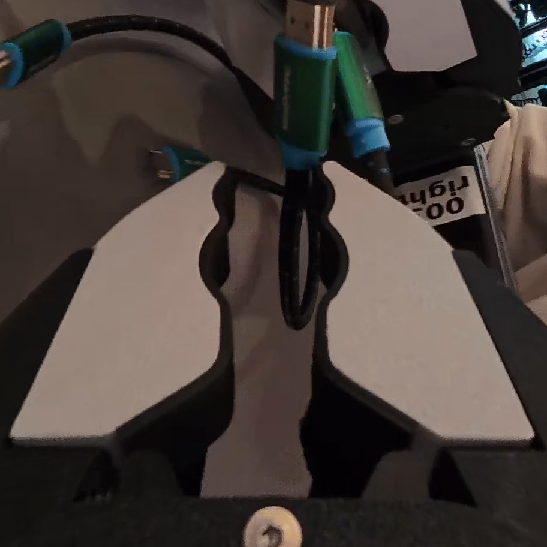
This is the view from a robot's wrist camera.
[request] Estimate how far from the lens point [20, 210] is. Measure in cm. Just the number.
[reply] 17.3
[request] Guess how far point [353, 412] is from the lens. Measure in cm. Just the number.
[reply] 7.2
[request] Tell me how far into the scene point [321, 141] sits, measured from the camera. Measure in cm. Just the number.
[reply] 11.3
